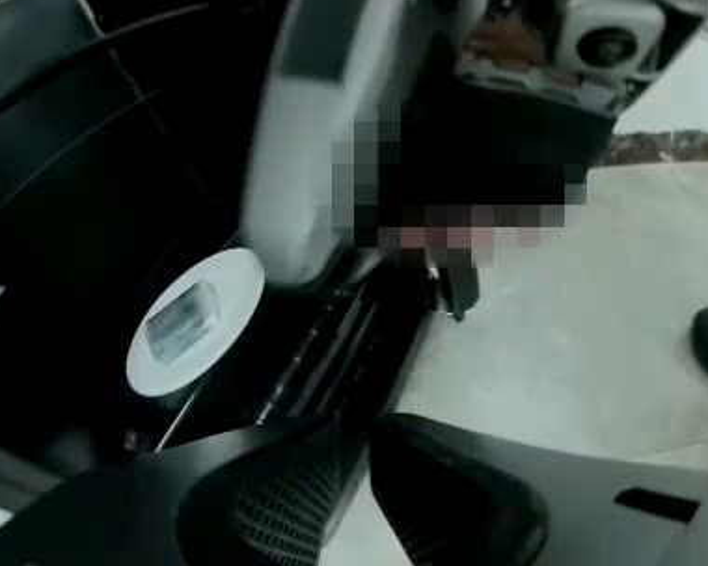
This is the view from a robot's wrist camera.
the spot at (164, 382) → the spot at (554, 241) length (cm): 60.2
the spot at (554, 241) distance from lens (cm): 46.0
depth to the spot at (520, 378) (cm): 34.2
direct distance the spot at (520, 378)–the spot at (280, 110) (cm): 41.0
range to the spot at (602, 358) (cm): 30.6
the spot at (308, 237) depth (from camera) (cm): 7.7
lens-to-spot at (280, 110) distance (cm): 6.5
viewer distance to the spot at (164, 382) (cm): 17.0
